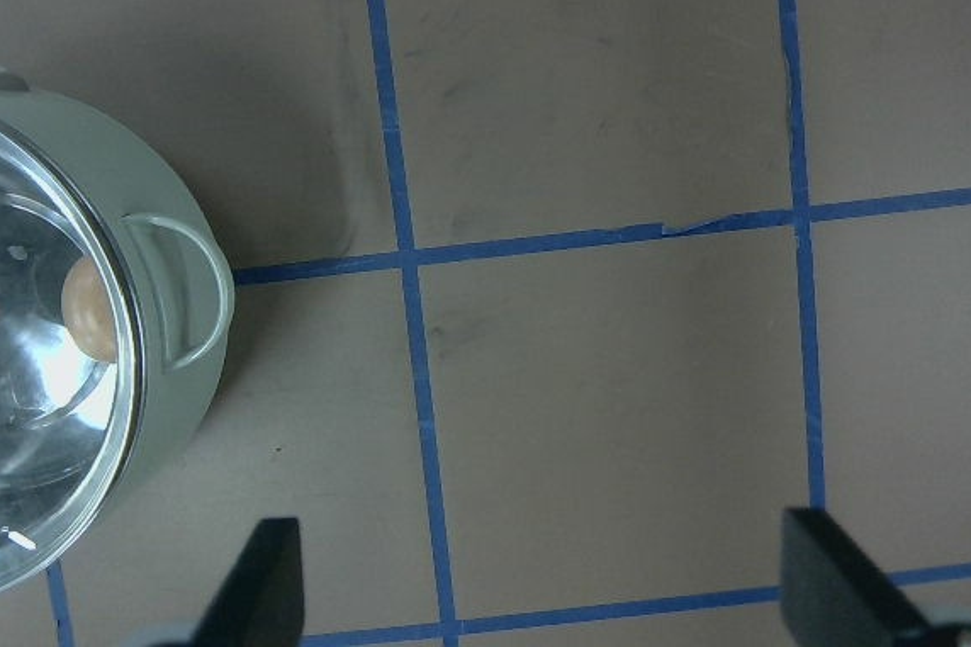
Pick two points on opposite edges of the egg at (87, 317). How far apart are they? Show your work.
Actual size ≈ 5.2 cm
Opposite edges: (78, 259), (95, 360)
Size in pixels = √((95 − 78)² + (360 − 259)²) = 102 px
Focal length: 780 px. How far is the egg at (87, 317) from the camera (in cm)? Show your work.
Distance = focal length × actual size / size in pixels = 780 × 5.2 / 102 = 39.8 cm
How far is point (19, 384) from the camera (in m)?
0.428
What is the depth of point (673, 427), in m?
0.484
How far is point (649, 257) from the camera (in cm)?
47.2
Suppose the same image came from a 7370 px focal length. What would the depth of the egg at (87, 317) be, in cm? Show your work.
Distance = focal length × actual size / size in pixels = 7370 × 5.2 / 102 = 375.7 cm
